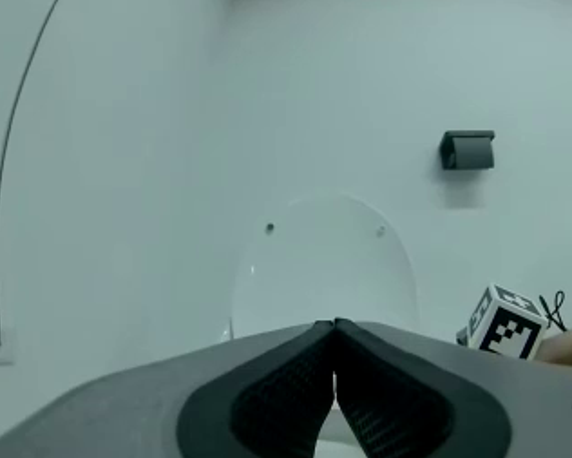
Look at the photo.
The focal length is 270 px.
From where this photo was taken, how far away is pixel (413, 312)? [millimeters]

513

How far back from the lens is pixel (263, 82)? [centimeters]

111.4

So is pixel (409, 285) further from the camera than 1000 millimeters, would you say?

No.

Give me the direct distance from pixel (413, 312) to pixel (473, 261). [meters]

0.403

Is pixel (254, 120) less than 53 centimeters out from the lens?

No.

